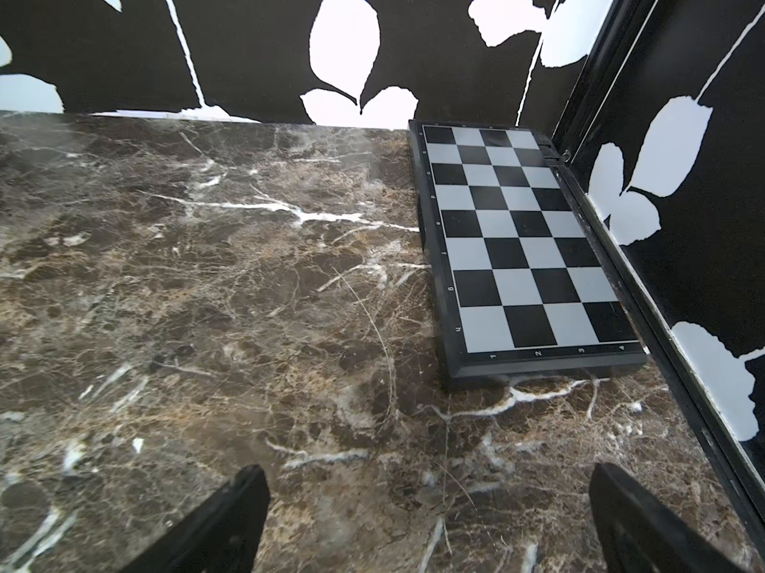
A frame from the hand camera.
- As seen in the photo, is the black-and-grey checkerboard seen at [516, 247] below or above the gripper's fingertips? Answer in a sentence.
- The black-and-grey checkerboard seen at [516, 247] appears above the gripper's fingertips in the photo.
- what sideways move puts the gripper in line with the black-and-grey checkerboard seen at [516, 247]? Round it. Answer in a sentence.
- Measured left/right from the fingertips, the black-and-grey checkerboard sits 8 cm right.
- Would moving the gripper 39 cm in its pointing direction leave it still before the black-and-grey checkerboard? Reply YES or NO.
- NO
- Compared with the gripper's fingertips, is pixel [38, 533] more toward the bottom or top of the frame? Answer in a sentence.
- Pixel [38, 533] is closer to the bottom edge than the gripper's fingertips.
